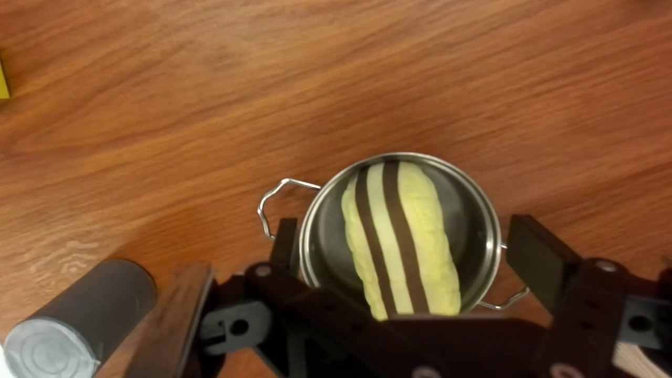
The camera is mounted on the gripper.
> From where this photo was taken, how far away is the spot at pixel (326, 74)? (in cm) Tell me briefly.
It's 20.6cm away.
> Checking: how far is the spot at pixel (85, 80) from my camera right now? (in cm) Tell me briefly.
21.3cm.
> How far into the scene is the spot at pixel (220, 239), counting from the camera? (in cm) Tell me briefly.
The camera is 23.6cm from the spot at pixel (220, 239).
